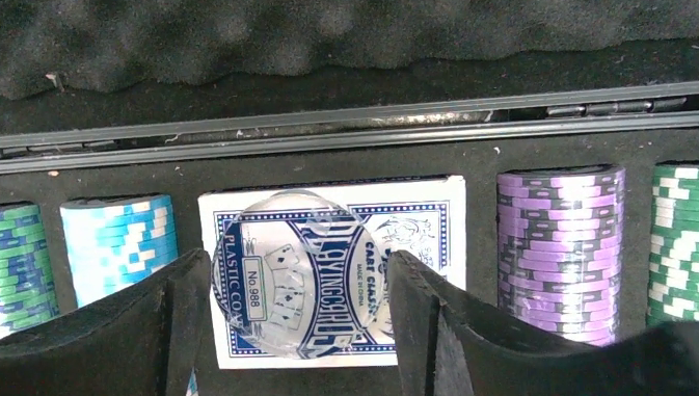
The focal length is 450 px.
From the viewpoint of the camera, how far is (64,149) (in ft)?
0.50

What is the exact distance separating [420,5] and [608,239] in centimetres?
9.3

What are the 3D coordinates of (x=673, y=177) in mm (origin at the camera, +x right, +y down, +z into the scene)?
(103, -6, 150)

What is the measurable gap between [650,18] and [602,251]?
7.6 centimetres

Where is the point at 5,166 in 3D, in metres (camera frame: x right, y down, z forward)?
(-0.125, -0.011, 0.154)

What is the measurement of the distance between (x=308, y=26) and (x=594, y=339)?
136 mm

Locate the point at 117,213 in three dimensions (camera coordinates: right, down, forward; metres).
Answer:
(-0.076, 0.005, 0.143)

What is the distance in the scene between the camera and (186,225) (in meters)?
0.16

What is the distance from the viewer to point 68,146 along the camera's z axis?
0.15m

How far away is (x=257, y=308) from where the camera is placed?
6.18 inches

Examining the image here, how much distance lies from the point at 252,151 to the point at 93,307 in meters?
0.08

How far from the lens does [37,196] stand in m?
0.16

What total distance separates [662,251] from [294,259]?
0.12 metres

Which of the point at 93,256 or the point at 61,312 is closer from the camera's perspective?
the point at 93,256

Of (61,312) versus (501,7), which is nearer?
(501,7)

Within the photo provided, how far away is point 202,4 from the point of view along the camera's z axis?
13.8cm

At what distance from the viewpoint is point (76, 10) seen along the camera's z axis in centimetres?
13.7

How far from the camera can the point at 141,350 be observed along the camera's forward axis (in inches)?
3.52

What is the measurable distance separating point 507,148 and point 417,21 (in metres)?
0.05

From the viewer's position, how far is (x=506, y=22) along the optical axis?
147mm
